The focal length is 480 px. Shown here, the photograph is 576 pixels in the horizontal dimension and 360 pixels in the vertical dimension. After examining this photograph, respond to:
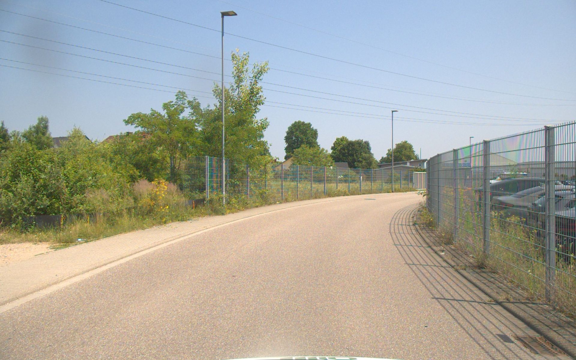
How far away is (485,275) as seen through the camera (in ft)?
25.0

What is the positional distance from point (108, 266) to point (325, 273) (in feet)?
11.9

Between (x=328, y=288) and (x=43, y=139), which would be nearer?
(x=328, y=288)

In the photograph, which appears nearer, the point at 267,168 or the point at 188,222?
the point at 188,222

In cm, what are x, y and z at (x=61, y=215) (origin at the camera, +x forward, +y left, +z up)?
(1226, 586, -92)

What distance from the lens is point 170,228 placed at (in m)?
13.5

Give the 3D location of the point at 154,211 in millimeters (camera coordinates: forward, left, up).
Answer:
(14356, 4111, -974)

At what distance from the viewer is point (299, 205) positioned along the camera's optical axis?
987 inches

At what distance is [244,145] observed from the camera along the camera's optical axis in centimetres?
2046

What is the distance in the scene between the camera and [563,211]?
18.8 ft

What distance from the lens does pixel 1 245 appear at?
33.3 ft

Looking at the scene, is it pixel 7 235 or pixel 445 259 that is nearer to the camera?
pixel 445 259

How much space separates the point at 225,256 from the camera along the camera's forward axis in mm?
9240

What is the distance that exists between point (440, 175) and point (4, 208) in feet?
35.9

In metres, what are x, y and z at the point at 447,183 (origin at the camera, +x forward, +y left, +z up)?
(12.22, -3.90, -0.15)

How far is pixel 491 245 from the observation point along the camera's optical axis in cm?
827

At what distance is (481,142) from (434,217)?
5875 mm

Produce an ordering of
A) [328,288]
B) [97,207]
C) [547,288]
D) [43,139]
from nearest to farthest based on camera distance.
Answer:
[547,288] < [328,288] < [97,207] < [43,139]

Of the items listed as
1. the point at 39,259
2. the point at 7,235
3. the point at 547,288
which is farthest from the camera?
the point at 7,235

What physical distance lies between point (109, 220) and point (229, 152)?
7.59m

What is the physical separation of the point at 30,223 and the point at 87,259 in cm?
389

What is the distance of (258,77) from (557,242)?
780 inches

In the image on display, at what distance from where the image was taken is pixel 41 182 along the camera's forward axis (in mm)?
11804
